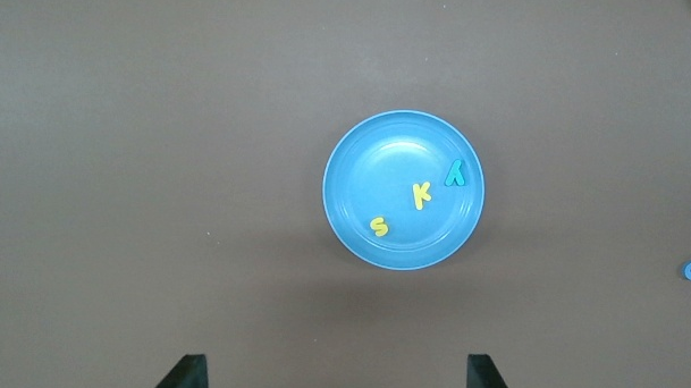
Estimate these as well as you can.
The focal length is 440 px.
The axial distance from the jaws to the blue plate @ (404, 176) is 396 millimeters.
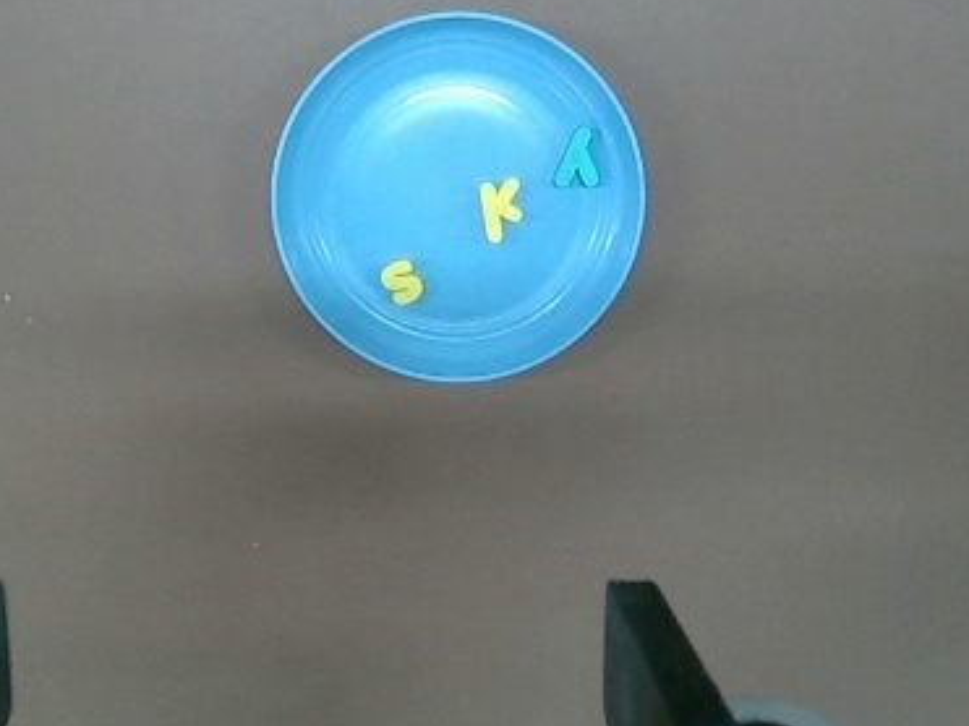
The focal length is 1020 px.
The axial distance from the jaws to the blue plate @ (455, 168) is 394 millimeters.
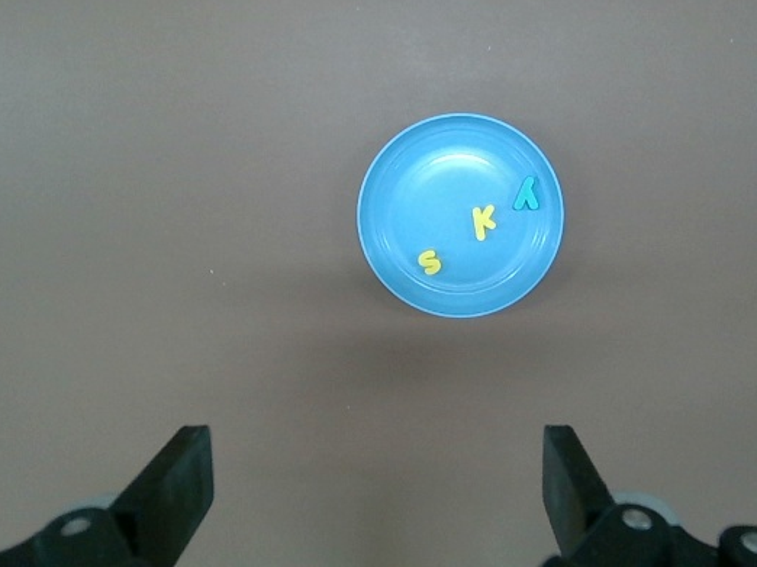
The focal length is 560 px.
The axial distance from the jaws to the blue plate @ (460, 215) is 397 millimeters.
